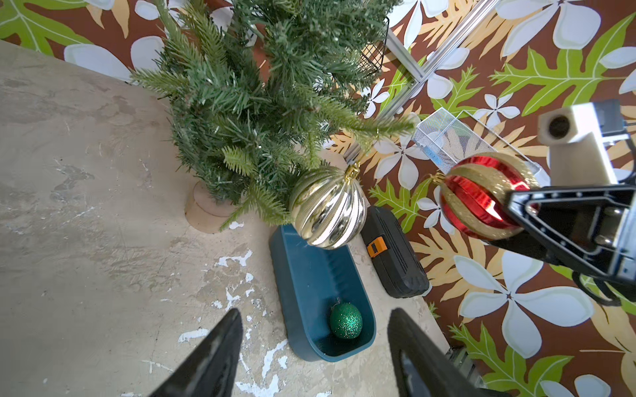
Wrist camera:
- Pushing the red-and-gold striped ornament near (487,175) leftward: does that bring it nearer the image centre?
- yes
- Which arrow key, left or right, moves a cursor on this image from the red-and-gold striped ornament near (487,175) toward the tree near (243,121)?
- left
